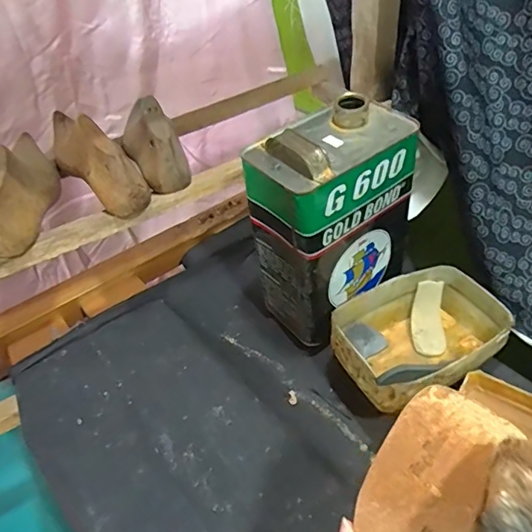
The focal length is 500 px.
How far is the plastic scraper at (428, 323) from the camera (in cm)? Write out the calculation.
Endpoints: (426, 280), (428, 356)
True span ~ 9.2 cm
Span in pixels = sqrt((428 - 426)**2 + (356 - 280)**2) = 76 px
Distance = focal length * true span / span in pixels = 500 * 9.2 / 76 = 60.5 cm
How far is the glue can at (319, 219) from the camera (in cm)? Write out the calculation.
Endpoints: (325, 108), (325, 344)
True span ~ 27.5 cm
Span in pixels = 344 - 108 = 236 px
Distance = focal length * true span / span in pixels = 500 * 27.5 / 236 = 58.3 cm
